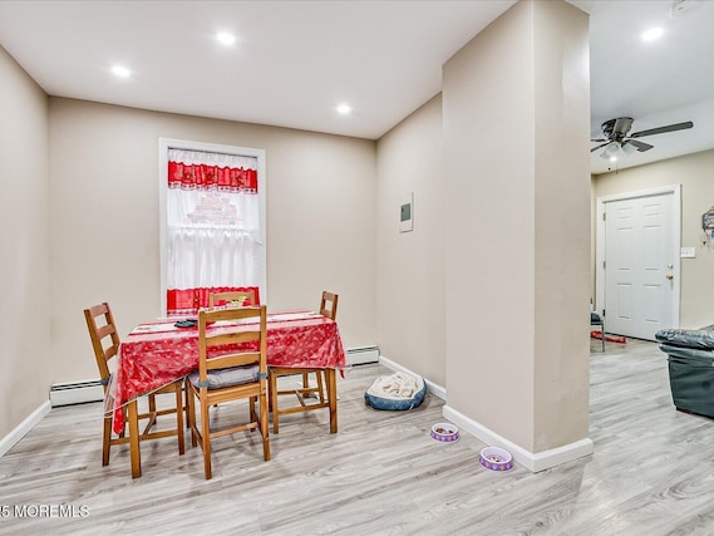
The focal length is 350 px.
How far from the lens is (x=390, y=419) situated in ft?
8.99

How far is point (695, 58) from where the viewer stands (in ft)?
8.37

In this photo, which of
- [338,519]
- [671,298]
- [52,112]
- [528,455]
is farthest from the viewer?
[671,298]

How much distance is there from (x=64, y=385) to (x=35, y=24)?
2.74 m

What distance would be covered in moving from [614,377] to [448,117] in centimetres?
321

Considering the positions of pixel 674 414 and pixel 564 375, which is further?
pixel 674 414

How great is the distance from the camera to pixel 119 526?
5.53 ft

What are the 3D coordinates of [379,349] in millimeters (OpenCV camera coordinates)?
(274, 975, 4210)

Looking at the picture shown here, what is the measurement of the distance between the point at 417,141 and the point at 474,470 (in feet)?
9.15

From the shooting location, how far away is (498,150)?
86.4 inches

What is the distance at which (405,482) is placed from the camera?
1970mm

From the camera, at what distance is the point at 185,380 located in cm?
235

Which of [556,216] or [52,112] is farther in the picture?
[52,112]

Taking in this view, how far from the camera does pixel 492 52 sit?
222 centimetres

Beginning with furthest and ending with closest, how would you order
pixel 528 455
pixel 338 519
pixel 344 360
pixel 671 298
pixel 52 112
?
pixel 671 298
pixel 52 112
pixel 344 360
pixel 528 455
pixel 338 519

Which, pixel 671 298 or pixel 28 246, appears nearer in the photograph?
pixel 28 246

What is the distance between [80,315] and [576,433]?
4006 mm

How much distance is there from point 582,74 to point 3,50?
3.79 metres

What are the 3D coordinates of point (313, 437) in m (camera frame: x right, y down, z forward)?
(-0.31, 1.19, 2.49)

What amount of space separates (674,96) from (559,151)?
2.22 meters

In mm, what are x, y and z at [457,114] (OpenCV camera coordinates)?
(731, -1111, 2544)

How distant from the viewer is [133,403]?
2.05 meters

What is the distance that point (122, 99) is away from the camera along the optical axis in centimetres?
318
